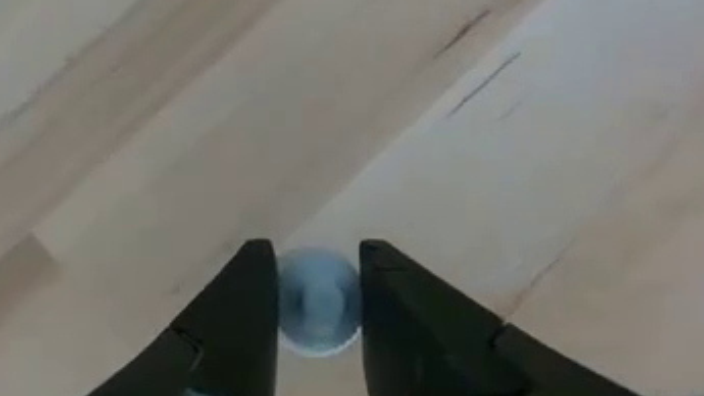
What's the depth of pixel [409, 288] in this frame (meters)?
0.090 m.

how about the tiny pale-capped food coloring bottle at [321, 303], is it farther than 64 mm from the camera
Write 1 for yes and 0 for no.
1

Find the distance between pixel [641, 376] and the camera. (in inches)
6.1 in.

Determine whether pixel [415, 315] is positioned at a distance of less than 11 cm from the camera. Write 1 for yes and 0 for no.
1

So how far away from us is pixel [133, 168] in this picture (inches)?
6.0 in.

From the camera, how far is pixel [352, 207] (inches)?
6.1 in.

